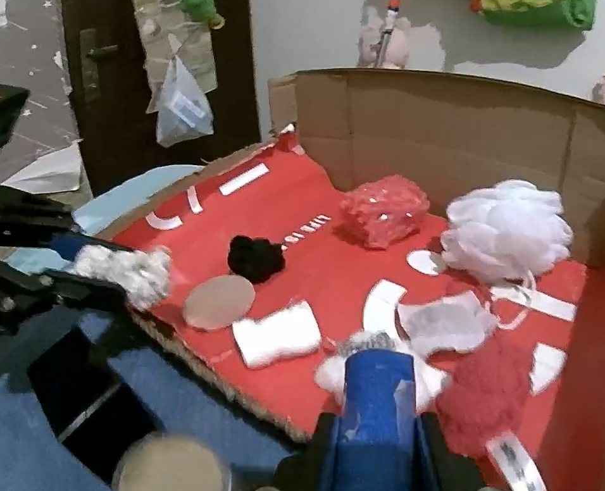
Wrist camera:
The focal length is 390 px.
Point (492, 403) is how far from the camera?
143 millimetres.
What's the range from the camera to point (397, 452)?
93 millimetres.
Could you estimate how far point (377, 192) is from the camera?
295 millimetres.
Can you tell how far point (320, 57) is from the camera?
1370 millimetres.
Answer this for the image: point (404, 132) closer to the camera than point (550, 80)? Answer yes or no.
Yes.
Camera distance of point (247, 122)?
1669 millimetres.
